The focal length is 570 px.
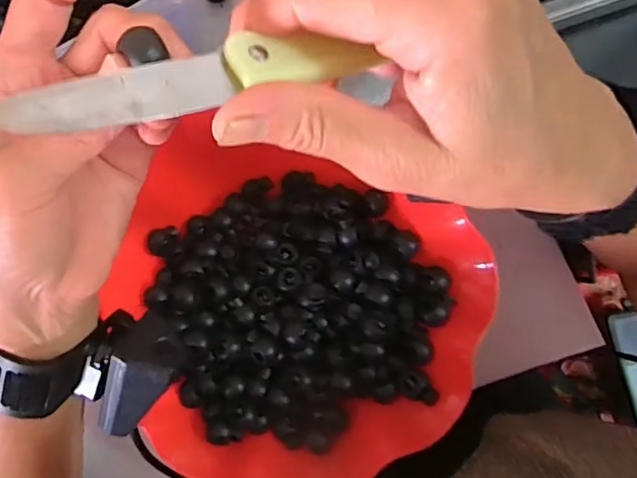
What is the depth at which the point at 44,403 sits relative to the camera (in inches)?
9.66

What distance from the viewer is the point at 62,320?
0.231 m

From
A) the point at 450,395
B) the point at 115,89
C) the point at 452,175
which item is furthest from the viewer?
the point at 450,395

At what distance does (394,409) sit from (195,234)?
0.161 metres

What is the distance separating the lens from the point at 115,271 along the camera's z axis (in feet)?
1.091

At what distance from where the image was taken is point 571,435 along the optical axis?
33.9 cm

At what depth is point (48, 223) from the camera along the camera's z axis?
0.192m

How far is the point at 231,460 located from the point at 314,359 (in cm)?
7.6

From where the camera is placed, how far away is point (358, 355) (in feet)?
1.106

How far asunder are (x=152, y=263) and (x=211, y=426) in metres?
0.106

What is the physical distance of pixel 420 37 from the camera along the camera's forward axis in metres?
0.156

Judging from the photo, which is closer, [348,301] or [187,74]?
[187,74]

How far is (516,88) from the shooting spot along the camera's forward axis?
0.169 metres

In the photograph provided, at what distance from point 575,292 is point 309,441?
0.631 feet

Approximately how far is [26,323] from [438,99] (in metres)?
0.182

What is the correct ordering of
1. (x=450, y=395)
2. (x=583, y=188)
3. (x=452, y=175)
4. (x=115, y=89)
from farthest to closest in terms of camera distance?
(x=450, y=395) > (x=583, y=188) > (x=452, y=175) > (x=115, y=89)

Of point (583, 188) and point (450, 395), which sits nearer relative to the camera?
point (583, 188)

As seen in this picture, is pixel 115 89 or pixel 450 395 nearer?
pixel 115 89

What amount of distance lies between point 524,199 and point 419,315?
0.153 m

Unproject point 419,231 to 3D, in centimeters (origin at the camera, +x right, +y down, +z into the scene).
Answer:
(5.8, -0.5, 34.7)

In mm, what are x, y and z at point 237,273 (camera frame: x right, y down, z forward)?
(-52, 21, 354)

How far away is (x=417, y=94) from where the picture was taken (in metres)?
0.169

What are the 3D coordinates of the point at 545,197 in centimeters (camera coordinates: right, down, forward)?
(7.4, -1.4, 20.0)
